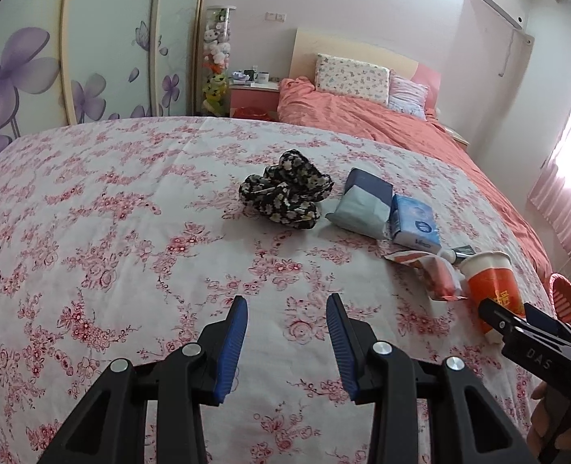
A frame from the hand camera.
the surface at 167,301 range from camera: 6.1 inches.
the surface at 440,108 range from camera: 84.0 inches.
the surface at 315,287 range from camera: 7.2 inches.
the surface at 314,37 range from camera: 66.6 inches.
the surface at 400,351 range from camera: 2.8 inches.
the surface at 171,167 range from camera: 10.8 inches.
